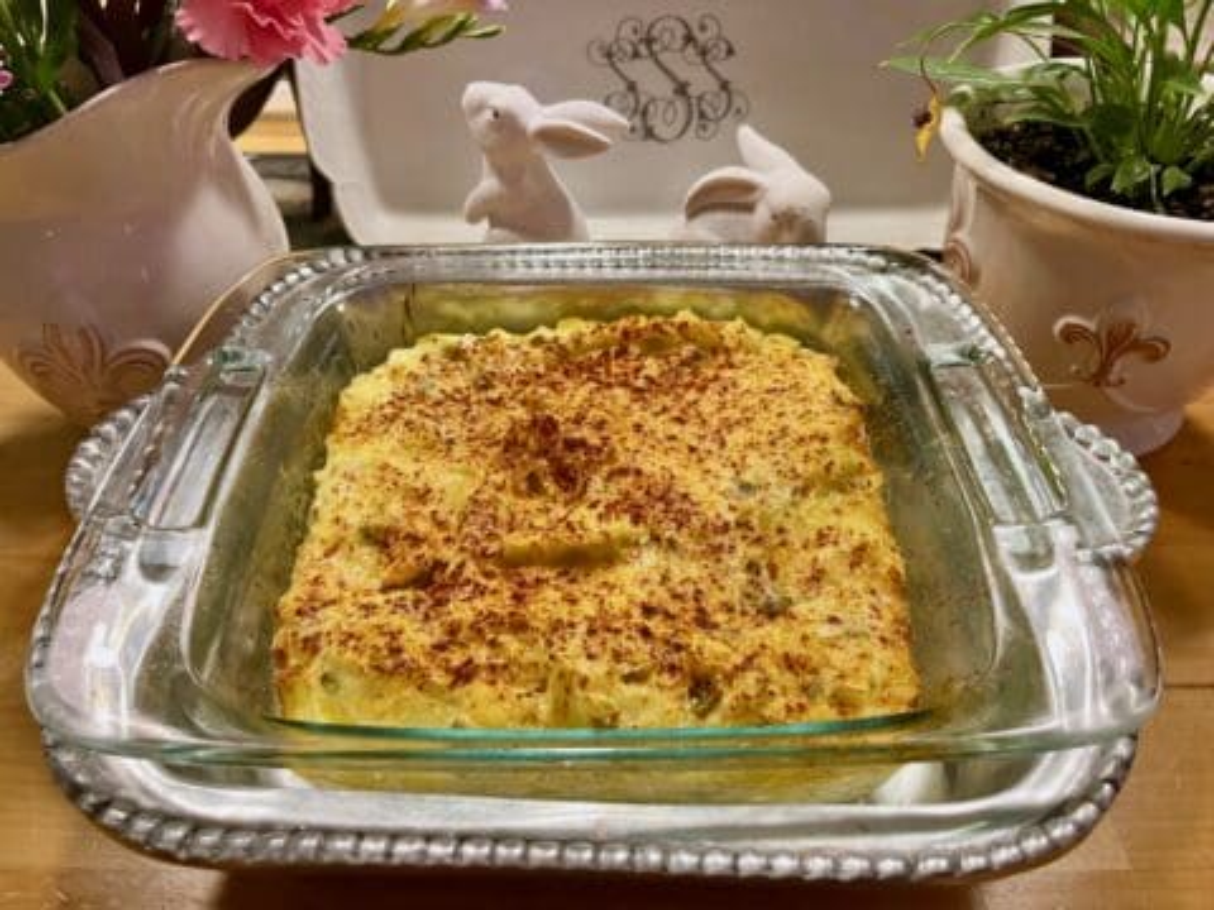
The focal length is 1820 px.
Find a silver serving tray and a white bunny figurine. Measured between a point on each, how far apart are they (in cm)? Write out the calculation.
Silver serving tray: at (605, 835), depth ≈ 43.2 cm
White bunny figurine: at (527, 165), depth ≈ 63.6 cm
Offset across the image ≈ 19.3 cm
Depth offset = 63.6 - 43.2 = 20.4 cm
Distance = √(offset across the image² + depth offset²) = √(19.3² + 20.4²) = 28.1 cm
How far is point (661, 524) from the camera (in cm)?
52.0
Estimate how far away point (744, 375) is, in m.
0.580
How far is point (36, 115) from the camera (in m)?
0.536
